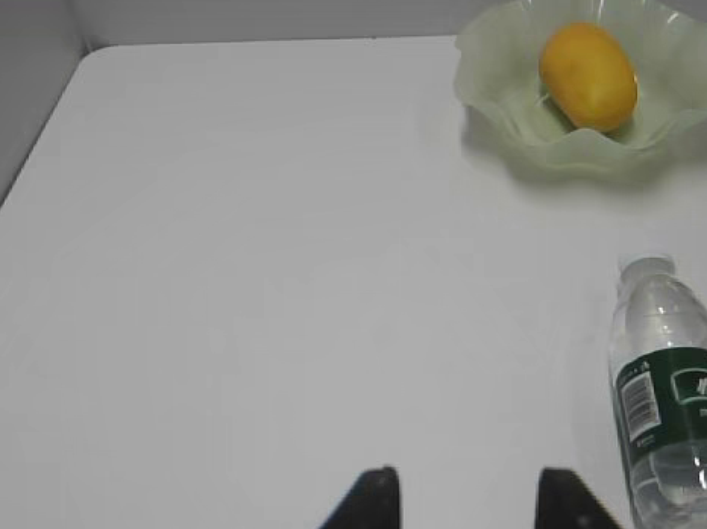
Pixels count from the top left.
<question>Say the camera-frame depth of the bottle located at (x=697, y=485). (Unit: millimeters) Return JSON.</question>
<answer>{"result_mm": 339}</answer>
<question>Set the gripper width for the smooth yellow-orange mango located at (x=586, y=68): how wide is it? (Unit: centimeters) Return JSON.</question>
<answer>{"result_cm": 5.9}</answer>
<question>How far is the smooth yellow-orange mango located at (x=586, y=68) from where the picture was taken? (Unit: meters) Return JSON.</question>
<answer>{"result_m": 0.555}</answer>
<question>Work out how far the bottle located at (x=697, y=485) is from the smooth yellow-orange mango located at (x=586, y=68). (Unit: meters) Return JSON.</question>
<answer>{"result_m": 0.340}</answer>
